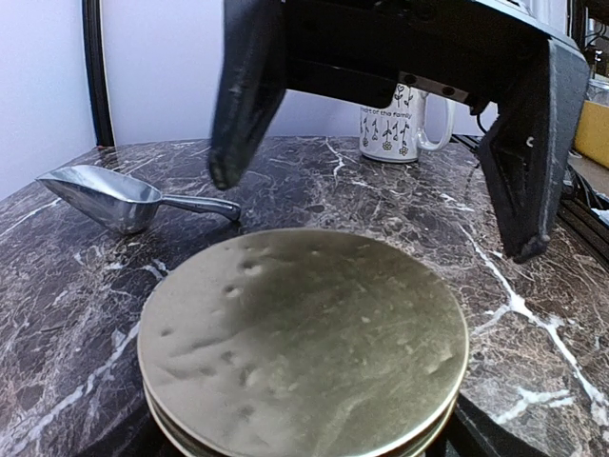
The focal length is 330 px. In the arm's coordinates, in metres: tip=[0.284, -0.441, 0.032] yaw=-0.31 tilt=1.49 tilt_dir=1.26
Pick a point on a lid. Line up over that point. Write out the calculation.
Lid: pixel (297, 342)
Spot straight below the gripper: (304, 403)
Error right in the image ~ -0.001 m
Error up in the image ~ -0.008 m, after correcting for the viewing angle (in raw pixels, the point is above the landing spot)
Image right, in the arm's axes = (cos(yaw), sin(yaw)) = (cos(-0.31), sin(-0.31)) = (0.952, -0.305)
Image up, in the arm's axes = (-sin(yaw), cos(yaw)) = (0.305, 0.952)
Move = error right * image right + error up * image up = -0.001 * (0.952, -0.305) + (-0.008) * (0.305, 0.952) = (-0.003, -0.007) m
Target = tip + move = (0.284, -0.441) + (-0.003, -0.007) = (0.281, -0.448) m
Distance to move = sqrt((-0.003)**2 + (-0.007)**2) = 0.008 m
Lined up already (within 0.02 m)? 0.008 < 0.02, so yes
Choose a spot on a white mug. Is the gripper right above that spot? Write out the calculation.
White mug: pixel (392, 132)
Spot straight below the gripper: (304, 403)
Error right in the image ~ 0.115 m
Error up in the image ~ 0.328 m
Image right, in the arm's axes = (cos(yaw), sin(yaw)) = (cos(-0.31), sin(-0.31)) = (0.952, -0.305)
Image up, in the arm's axes = (-sin(yaw), cos(yaw)) = (0.305, 0.952)
Move = error right * image right + error up * image up = 0.115 * (0.952, -0.305) + 0.328 * (0.305, 0.952) = (0.210, 0.277) m
Target = tip + move = (0.284, -0.441) + (0.210, 0.277) = (0.494, -0.164) m
Distance to move = sqrt(0.210**2 + 0.277**2) = 0.348 m
Lined up (within 0.02 m)? 0.348 >= 0.02, so no
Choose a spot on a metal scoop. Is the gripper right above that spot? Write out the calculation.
Metal scoop: pixel (115, 199)
Spot straight below the gripper: (304, 403)
Error right in the image ~ -0.134 m
Error up in the image ~ 0.142 m
Image right, in the arm's axes = (cos(yaw), sin(yaw)) = (cos(-0.31), sin(-0.31)) = (0.952, -0.305)
Image up, in the arm's axes = (-sin(yaw), cos(yaw)) = (0.305, 0.952)
Move = error right * image right + error up * image up = -0.134 * (0.952, -0.305) + 0.142 * (0.305, 0.952) = (-0.084, 0.176) m
Target = tip + move = (0.284, -0.441) + (-0.084, 0.176) = (0.200, -0.265) m
Distance to move = sqrt((-0.084)**2 + 0.176**2) = 0.195 m
Lined up (within 0.02 m)? 0.195 >= 0.02, so no
